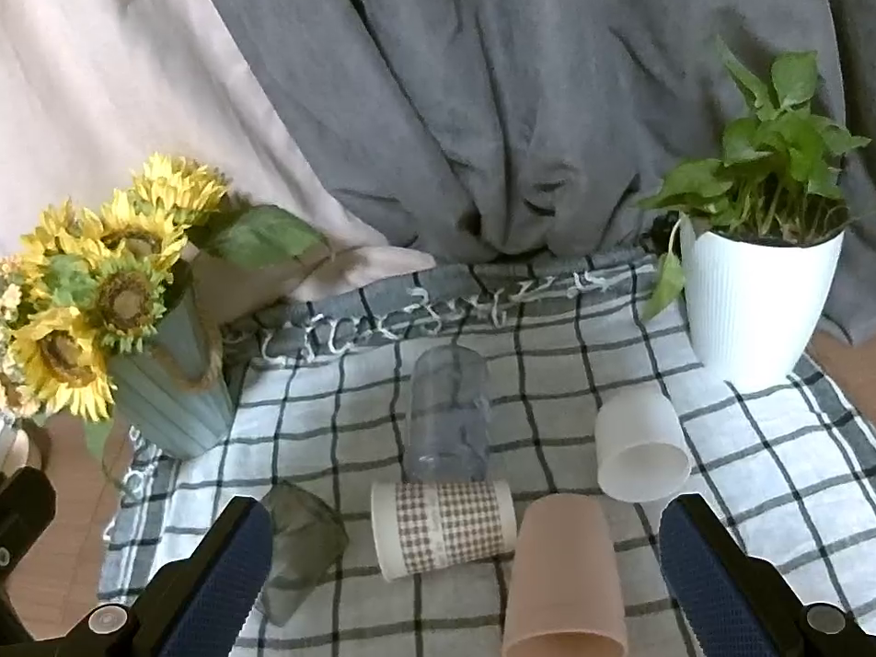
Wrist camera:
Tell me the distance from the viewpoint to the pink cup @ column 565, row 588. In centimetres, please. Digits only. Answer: 28.5
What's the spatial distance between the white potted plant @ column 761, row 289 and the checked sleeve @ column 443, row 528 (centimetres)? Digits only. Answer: 27.4
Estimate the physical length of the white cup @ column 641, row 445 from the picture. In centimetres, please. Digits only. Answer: 8.7
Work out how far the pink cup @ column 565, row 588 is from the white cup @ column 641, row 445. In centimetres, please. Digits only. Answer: 11.2
